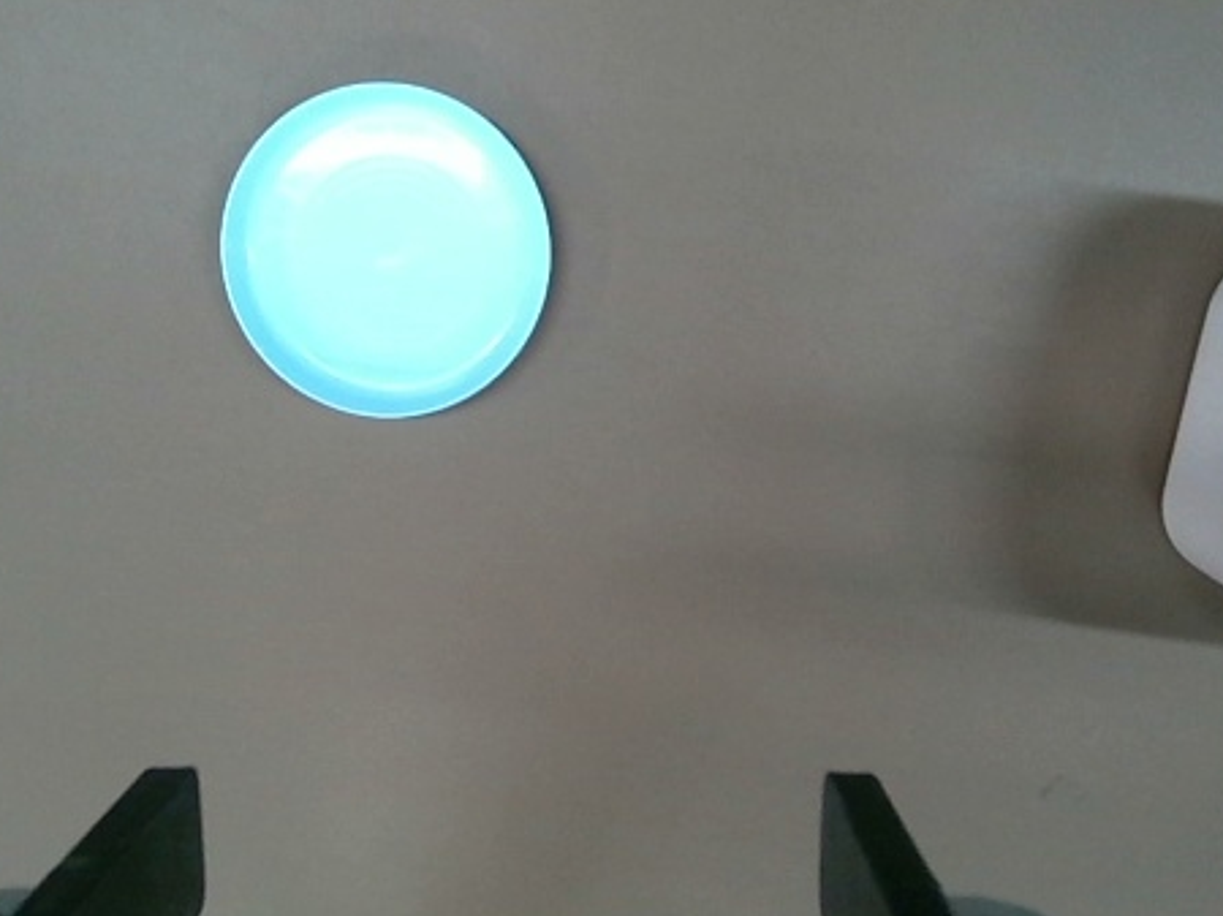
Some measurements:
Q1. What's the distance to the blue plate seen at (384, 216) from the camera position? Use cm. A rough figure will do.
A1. 60 cm

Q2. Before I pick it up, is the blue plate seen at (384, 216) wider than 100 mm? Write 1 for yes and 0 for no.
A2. 1

